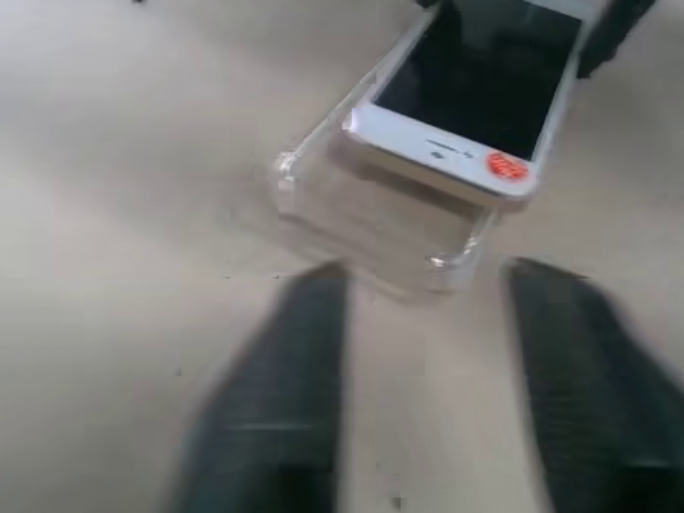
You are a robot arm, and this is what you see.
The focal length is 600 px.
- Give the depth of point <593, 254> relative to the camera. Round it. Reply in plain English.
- Point <593, 254> lies at roughly 16 cm from the camera.
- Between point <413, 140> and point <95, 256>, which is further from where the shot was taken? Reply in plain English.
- Comparing how far point <95, 256> and point <413, 140> are from the camera, the farther is point <413, 140>.
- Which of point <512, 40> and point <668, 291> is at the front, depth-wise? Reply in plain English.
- Comparing point <512, 40> and point <668, 291>, the smaller distance from the camera belongs to point <668, 291>.
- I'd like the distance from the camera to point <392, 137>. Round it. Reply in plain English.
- Point <392, 137> is at a depth of 16 cm.
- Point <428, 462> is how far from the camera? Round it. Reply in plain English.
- The estimated depth of point <428, 462> from the camera is 11 cm.
